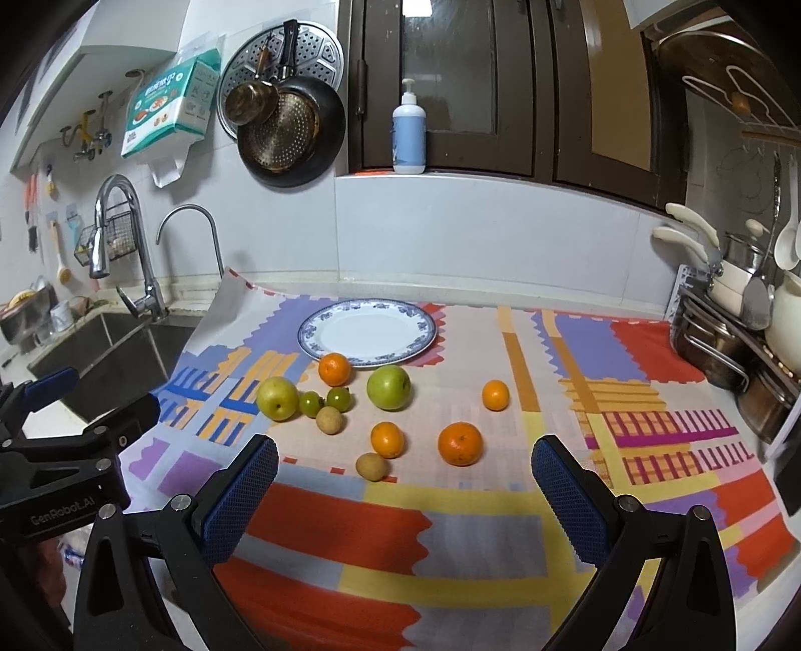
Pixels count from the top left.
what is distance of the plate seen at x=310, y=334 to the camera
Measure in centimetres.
47.3 cm
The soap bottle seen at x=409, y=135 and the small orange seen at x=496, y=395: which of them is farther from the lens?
The soap bottle
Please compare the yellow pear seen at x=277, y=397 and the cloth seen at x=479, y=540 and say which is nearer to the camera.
The cloth
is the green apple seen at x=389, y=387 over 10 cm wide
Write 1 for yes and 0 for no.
0
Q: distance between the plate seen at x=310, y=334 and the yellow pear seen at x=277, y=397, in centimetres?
18.6 cm
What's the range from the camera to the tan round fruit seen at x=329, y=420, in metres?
0.300 m
